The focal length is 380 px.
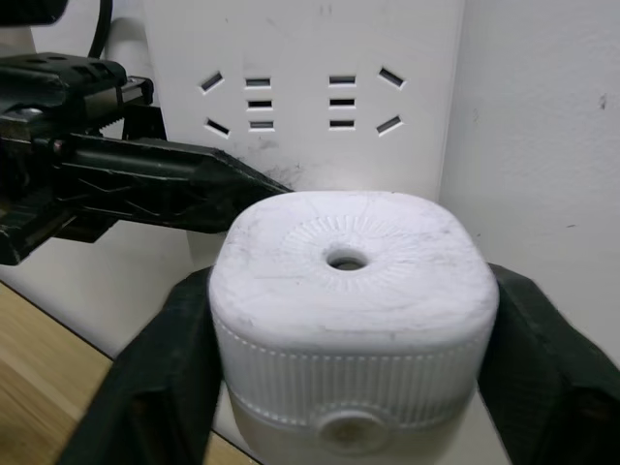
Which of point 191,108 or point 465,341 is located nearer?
point 465,341

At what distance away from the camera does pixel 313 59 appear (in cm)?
10.0

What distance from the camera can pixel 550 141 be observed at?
0.454 feet

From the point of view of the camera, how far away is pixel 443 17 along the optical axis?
0.10 meters

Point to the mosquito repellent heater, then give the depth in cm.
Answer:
(349, 299), 6.7 cm

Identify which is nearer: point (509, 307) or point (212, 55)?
point (509, 307)

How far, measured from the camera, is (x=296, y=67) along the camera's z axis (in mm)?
102

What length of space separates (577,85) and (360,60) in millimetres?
84

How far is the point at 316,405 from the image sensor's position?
67 mm

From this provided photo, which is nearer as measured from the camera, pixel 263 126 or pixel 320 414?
pixel 320 414

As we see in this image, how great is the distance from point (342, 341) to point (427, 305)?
0.02 m

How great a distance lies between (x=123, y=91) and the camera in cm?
13.4

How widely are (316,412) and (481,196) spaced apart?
0.400ft

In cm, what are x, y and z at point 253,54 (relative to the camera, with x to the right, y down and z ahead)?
(-1.6, -4.9, 10.5)

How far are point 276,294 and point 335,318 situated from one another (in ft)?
0.04

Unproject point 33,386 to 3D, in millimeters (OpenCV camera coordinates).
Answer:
(-248, 139, 339)

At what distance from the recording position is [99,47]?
218 millimetres

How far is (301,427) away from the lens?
70 millimetres
